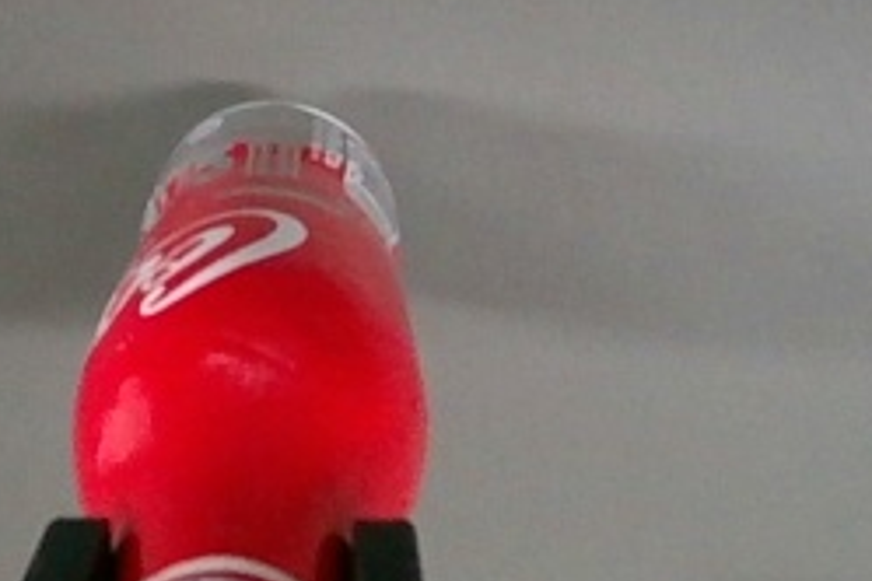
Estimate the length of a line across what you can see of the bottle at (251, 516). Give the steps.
True size ≈ 3.3 cm
Edges: (98, 515), (399, 517)
Size in the image = √((399 − 98)² + (517 − 515)²) = 301 px
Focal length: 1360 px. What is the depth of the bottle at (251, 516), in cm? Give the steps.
Depth = focal length × true size / size in the image = 1360 × 3.3 / 301 = 14.9 cm
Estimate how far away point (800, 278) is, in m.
0.348
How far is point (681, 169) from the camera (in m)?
0.339
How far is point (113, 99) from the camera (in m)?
0.334
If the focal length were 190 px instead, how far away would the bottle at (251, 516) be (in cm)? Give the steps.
Depth = focal length × true size / size in the image = 190 × 3.3 / 301 = 2.1 cm
